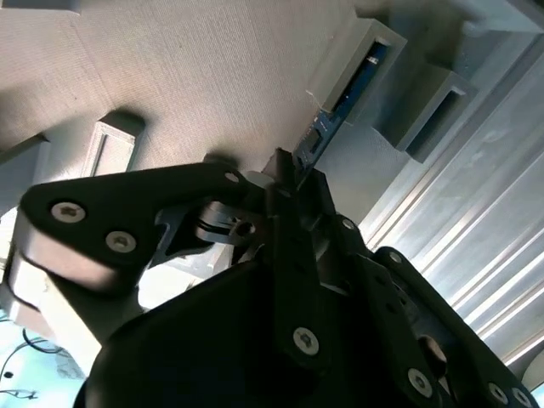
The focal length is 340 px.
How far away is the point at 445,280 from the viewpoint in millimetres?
214

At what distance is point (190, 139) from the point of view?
158 millimetres

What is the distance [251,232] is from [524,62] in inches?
5.68

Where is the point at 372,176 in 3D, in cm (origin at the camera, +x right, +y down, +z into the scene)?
(5.2, -1.3, 17.1)

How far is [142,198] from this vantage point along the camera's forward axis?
87mm

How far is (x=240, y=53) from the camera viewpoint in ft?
0.46

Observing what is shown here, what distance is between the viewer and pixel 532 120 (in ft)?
0.53

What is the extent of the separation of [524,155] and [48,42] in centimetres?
22.8

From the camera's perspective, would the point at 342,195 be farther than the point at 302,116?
Yes

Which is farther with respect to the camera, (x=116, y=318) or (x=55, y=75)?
(x=55, y=75)

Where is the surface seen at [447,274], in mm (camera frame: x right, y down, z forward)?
(111, 46, 211)

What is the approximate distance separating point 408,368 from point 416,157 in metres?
0.10

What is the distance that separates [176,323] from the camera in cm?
6.6

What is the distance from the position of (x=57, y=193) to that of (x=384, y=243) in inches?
6.65

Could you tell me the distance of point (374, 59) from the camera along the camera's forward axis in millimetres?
120

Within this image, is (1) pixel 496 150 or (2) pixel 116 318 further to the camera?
(1) pixel 496 150

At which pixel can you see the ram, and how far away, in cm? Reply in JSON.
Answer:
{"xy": [322, 127], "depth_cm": 13.9}

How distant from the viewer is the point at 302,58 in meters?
0.14
